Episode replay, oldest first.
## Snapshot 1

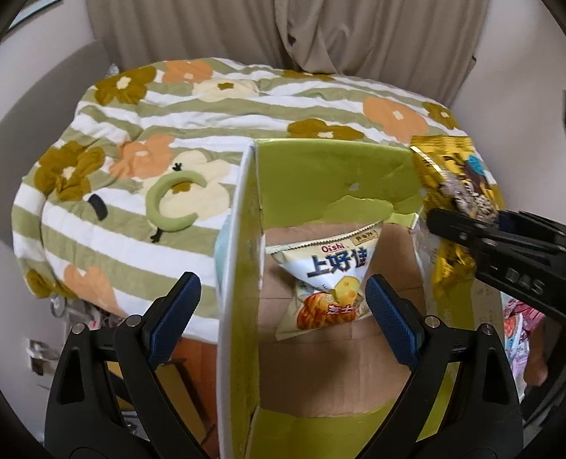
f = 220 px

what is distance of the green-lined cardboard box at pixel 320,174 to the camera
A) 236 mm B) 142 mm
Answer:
A
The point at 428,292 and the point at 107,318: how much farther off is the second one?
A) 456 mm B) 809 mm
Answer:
A
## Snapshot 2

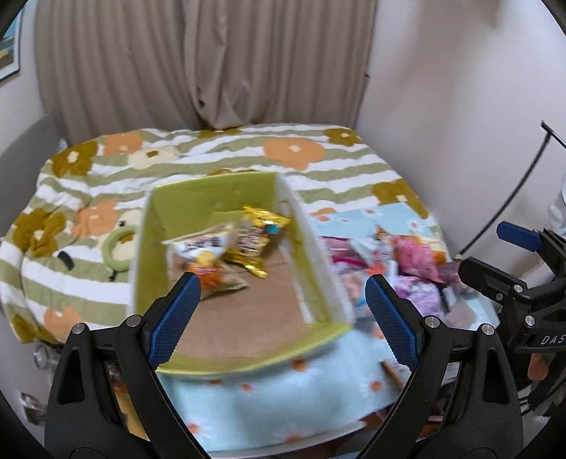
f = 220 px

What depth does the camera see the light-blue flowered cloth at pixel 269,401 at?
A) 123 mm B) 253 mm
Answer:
B
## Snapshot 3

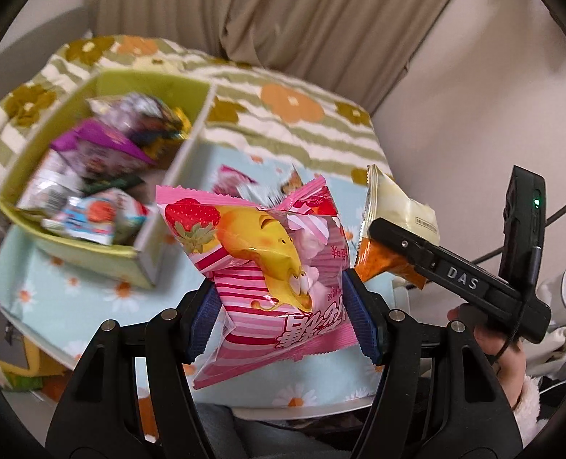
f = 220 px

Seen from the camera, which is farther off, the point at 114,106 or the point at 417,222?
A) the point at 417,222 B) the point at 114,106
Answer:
B
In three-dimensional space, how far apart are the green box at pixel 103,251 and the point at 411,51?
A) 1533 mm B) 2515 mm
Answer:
A
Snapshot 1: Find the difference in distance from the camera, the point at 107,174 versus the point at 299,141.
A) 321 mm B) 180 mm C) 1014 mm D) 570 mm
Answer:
A
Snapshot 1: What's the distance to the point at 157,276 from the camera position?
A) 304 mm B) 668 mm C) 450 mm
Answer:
C
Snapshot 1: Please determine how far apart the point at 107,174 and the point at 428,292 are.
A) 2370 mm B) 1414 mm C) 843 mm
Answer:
C
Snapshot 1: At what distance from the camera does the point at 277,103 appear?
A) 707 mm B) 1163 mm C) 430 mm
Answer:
A
